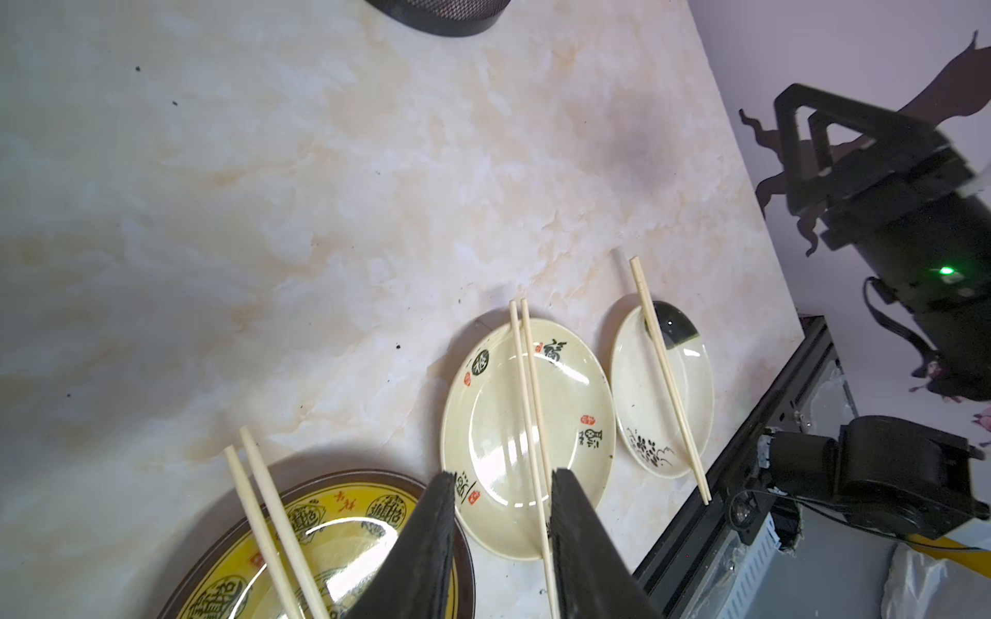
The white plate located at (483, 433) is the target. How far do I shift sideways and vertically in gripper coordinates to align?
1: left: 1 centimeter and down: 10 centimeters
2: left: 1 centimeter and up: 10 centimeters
1
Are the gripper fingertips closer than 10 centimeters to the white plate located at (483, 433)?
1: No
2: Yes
1
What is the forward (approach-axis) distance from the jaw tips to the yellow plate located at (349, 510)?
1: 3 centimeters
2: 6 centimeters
2
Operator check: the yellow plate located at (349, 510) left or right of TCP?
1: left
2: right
1
